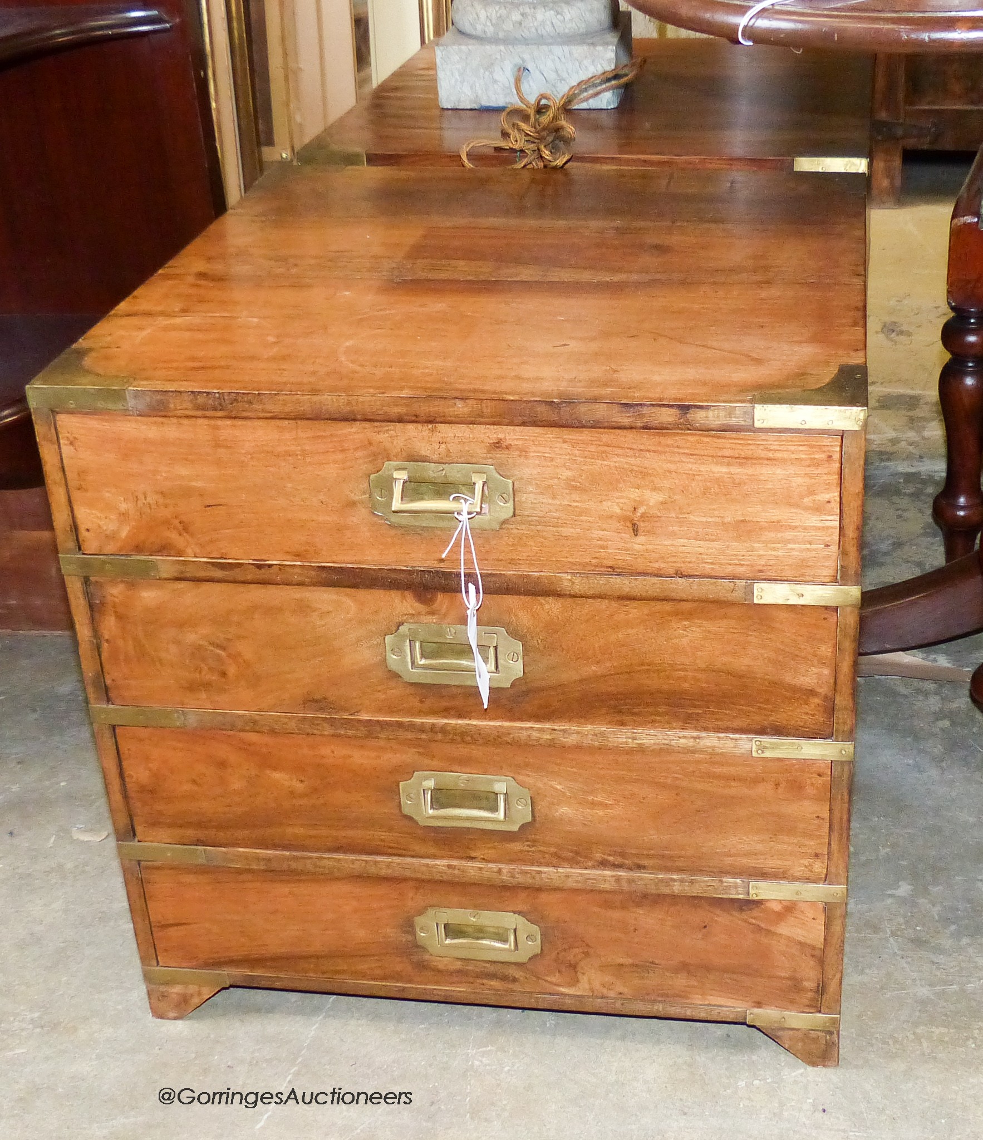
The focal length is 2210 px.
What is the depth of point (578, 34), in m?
2.06
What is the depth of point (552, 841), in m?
1.62
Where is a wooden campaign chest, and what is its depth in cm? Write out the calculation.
Position in the image: (591, 584)
Endpoints: (454, 173), (509, 1001)
Span in the image = sqrt((509 - 454)**2 + (1001 - 173)**2) = 830 px
Real span ~ 59.1 cm
Depth = focal length * real span / span in the image = 2210 * 59.1 / 830 = 157.4 cm
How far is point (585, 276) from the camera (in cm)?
163.3
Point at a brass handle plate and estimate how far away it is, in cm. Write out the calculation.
Position in the image: (438, 492)
Endpoints: (368, 491), (513, 497)
Span in the image = sqrt((513 - 368)**2 + (497 - 491)**2) = 145 px
Real span ~ 9.8 cm
Depth = focal length * real span / span in the image = 2210 * 9.8 / 145 = 149.4 cm
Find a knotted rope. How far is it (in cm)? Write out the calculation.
Position in the image: (547, 121)
Endpoints: (470, 169), (641, 62)
Span in the image = sqrt((641 - 470)**2 + (169 - 62)**2) = 202 px
Real span ~ 17.8 cm
Depth = focal length * real span / span in the image = 2210 * 17.8 / 202 = 194.7 cm
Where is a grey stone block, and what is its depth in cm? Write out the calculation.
Position in the image: (541, 60)
Endpoints: (438, 77), (629, 56)
Span in the image = sqrt((629 - 438)**2 + (77 - 56)**2) = 192 px
Real span ~ 18.1 cm
Depth = focal length * real span / span in the image = 2210 * 18.1 / 192 = 208.3 cm
